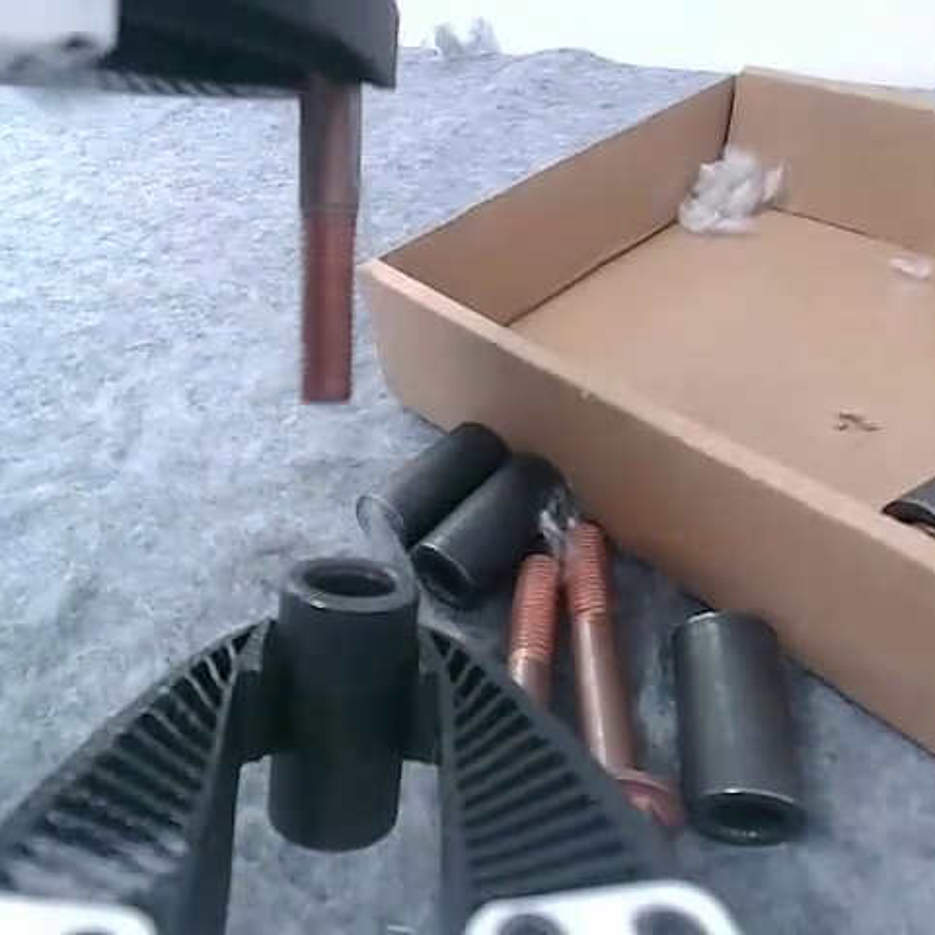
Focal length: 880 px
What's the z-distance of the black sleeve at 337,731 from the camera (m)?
0.109 meters
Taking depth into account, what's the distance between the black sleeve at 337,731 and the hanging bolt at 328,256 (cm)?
6.8 centimeters
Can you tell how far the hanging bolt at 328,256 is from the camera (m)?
0.131 meters
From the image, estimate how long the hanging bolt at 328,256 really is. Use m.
0.046 meters
